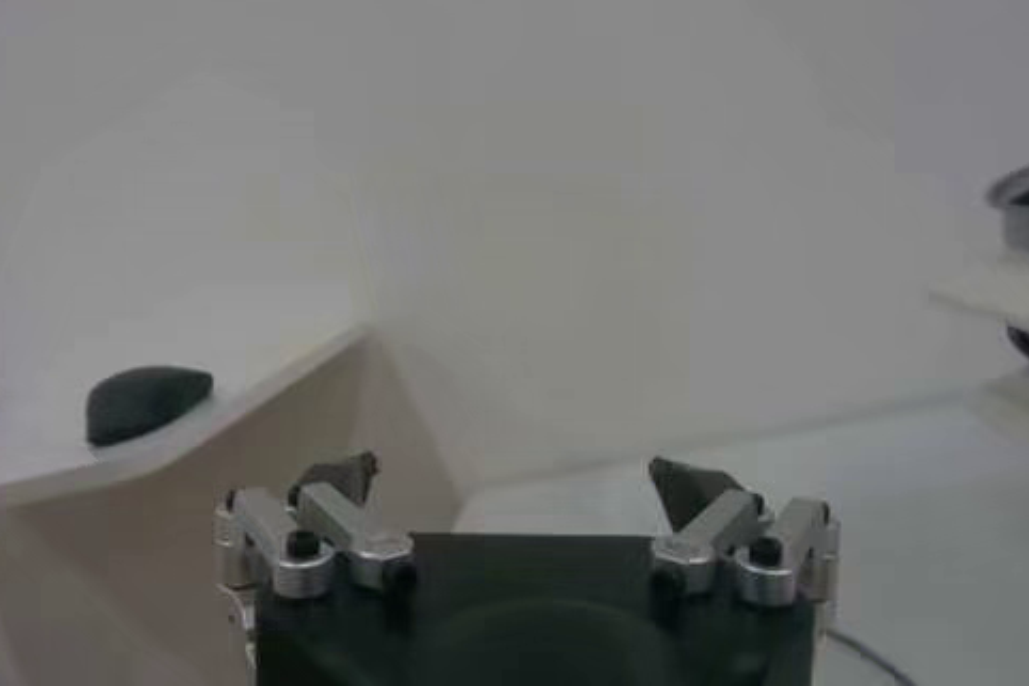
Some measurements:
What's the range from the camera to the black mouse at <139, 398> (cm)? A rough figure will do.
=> 46
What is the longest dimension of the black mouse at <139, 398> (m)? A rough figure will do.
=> 0.09
